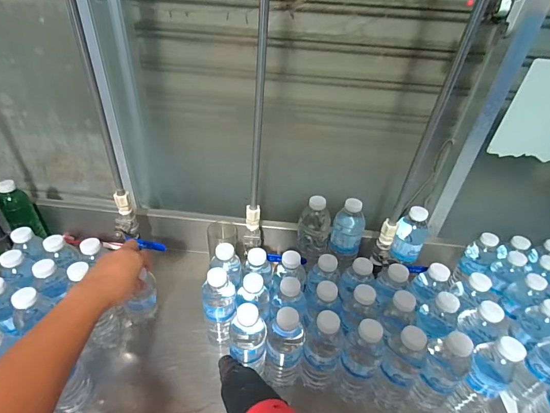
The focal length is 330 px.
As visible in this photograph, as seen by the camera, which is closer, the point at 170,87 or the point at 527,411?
the point at 527,411

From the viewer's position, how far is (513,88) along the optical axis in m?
0.563

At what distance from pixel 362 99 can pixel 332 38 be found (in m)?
0.165

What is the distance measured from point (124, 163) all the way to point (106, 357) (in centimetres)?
41.6

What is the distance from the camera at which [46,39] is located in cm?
65.2

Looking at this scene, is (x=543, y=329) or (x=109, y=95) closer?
(x=543, y=329)

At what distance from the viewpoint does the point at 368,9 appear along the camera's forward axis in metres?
0.729

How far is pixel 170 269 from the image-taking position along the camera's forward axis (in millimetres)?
733

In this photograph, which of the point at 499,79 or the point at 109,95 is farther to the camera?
the point at 109,95

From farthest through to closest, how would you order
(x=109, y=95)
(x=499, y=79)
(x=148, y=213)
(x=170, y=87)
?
(x=170, y=87) → (x=148, y=213) → (x=109, y=95) → (x=499, y=79)

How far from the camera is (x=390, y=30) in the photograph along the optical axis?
0.756 metres

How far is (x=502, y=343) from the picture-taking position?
456 mm

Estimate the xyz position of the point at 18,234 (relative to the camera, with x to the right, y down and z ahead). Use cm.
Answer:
(-45.4, 5.0, 56.4)

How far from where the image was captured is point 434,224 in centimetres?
72.4

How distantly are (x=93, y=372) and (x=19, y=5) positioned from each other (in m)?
0.703

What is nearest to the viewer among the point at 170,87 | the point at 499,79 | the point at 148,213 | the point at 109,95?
the point at 499,79

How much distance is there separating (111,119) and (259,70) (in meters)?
0.407

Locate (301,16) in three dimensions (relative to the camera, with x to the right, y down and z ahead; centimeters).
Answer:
(5.8, -43.5, 75.5)

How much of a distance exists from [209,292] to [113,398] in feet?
0.782

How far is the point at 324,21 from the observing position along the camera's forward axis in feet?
2.473

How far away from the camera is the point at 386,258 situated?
0.617 metres

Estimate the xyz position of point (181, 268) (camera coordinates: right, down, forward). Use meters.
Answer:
(-0.213, 0.140, 0.734)

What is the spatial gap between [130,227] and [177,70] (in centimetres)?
40.8
